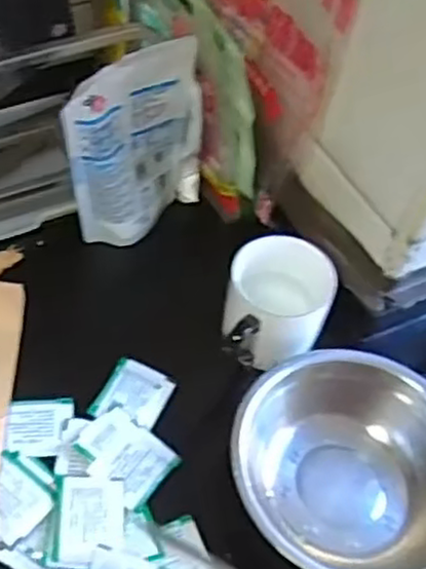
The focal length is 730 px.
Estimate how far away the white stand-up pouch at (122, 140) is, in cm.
62.6
